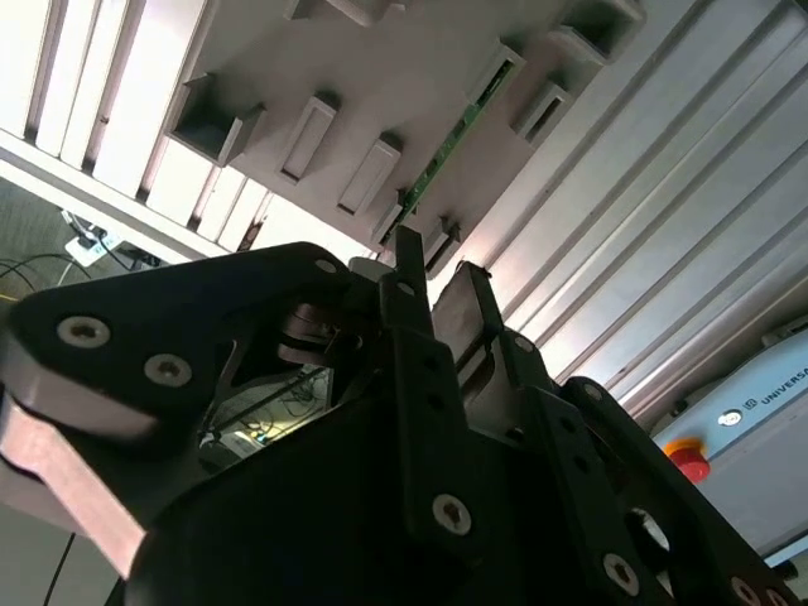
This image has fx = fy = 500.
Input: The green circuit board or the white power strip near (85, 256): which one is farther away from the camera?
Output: The white power strip
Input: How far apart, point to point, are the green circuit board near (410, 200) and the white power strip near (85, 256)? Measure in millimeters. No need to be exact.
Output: 1269 mm
